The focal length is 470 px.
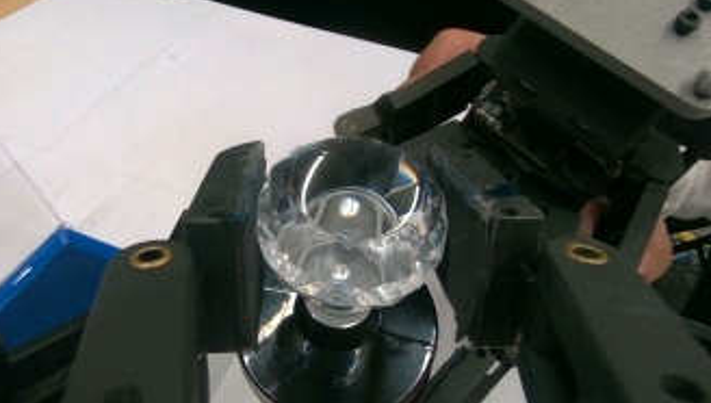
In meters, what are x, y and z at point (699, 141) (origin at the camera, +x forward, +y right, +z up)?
(0.126, 0.087, 0.015)

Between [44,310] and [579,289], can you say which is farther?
[44,310]

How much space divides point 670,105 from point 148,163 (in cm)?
30.0

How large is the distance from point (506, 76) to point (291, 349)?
0.103m

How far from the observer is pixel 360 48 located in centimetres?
49.3

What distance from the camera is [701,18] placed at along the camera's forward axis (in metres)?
0.105

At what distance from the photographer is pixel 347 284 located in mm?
89

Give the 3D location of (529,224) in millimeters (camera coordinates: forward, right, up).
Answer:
(81, 29, -4)

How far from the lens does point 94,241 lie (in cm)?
24.7

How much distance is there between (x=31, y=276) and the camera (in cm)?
22.4

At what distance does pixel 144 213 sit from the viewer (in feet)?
0.940

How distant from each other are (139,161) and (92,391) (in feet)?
0.976

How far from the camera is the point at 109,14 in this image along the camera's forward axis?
0.452 meters

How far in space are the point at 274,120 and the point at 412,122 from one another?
0.235m

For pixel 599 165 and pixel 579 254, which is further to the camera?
pixel 599 165

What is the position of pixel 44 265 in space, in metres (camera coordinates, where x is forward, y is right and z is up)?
(0.229, -0.160, -0.033)

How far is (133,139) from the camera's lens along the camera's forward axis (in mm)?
332

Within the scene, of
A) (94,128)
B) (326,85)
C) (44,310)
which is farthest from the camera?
(326,85)

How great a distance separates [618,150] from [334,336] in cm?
9.5

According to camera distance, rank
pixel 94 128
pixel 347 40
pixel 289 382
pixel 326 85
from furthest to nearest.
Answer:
pixel 347 40
pixel 326 85
pixel 94 128
pixel 289 382

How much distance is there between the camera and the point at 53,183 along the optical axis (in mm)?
290

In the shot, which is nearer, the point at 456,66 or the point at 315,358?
the point at 315,358

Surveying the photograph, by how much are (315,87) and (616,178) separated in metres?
0.311
